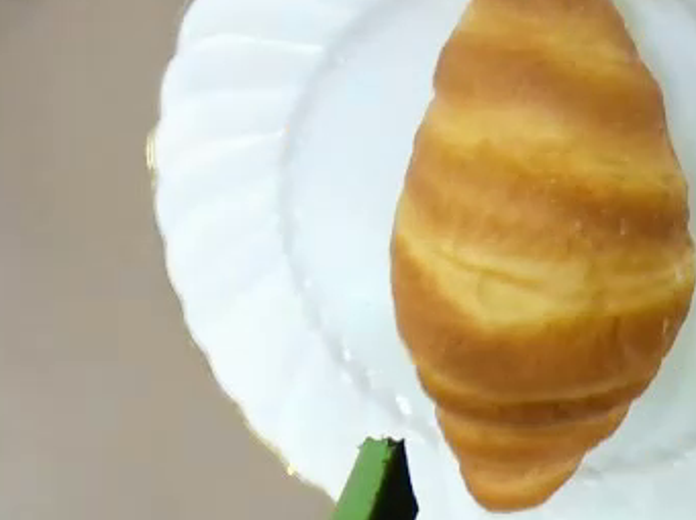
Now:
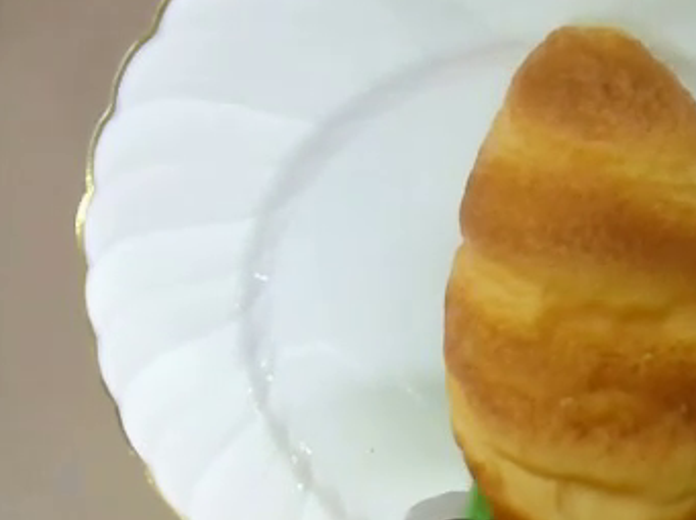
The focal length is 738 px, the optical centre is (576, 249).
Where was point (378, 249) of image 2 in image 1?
[397, 118]
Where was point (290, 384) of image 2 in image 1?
[312, 230]
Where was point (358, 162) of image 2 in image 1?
[388, 45]
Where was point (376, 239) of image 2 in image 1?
[396, 109]
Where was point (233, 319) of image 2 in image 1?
[274, 169]
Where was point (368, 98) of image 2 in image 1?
out of view
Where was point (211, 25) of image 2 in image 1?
out of view
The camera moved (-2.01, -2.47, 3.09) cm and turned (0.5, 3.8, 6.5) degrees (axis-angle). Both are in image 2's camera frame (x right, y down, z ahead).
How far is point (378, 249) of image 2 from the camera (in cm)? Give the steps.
Match in image 1: (397, 118)
Lens distortion: small
Corrected for the turn = (397, 118) rotated by (-0.5, -3.8, -6.5) degrees = (331, 146)
Shift in y = 146 - 249 = -103 px
Pixels from centre = 146 - 249 = -103 px
Depth = (focal length · move down - pixels from centre · move ahead) / shift = (738 · (-2.47) - (-103) · 3.09) / (-103) = (-1822.86 - (-318.27)) / (-103) = -1504.59 / (-103) = 14.6 cm
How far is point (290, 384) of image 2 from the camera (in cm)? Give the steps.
Match in image 1: (312, 230)
Lens distortion: too large to triangulate
Depth by eye ≈ 15.5 cm
